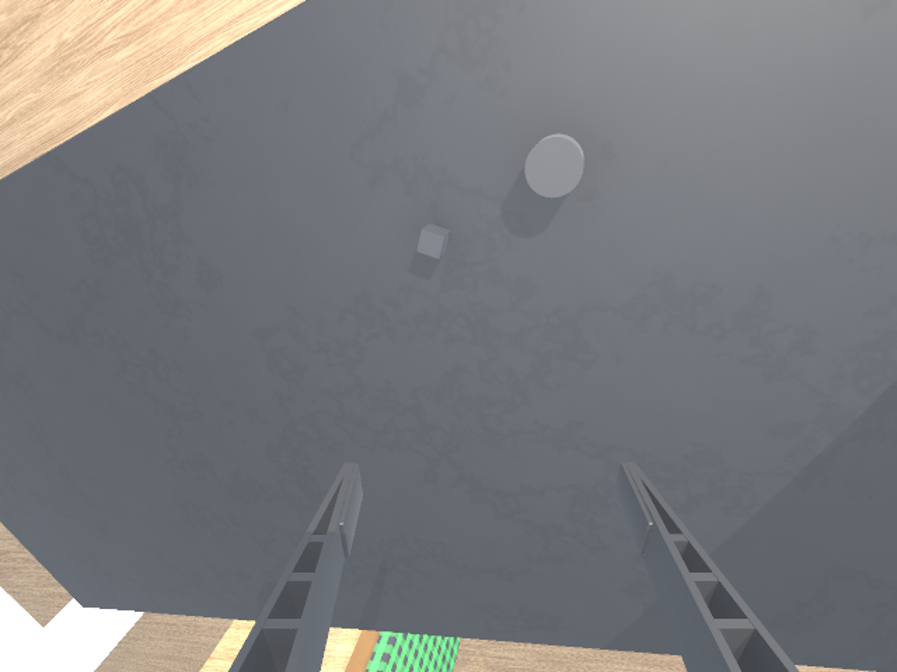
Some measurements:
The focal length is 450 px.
Q: tcp to the cap along the approach axis, how far
A. 0.228 m B. 0.491 m
A: A
Q: Give the two-axis move, ignoring depth, that centers the gripper on the cap.
A. 0.058 m right; 0.054 m down B. 0.058 m left; 0.054 m down C. 0.058 m right; 0.054 m up D. 0.058 m left; 0.054 m up
A: C
Q: Robot, is the block under 0.4 m from your finger tips?
A. No B. Yes
A: B
Q: Horizontal alignment with the spot at (861, 294) requires moving which way, left or right?
A. left B. right
A: B
Q: How far does the TCP still need to travel forward to reach the level of the spot at (575, 256)?
A. 0.492 m B. 0.125 m C. 0.248 m
A: C
Q: In the wrist-mounted camera's picture, how far above or below the tool's aim does the spot at (330, 196) appear?
A: 0.019 m up
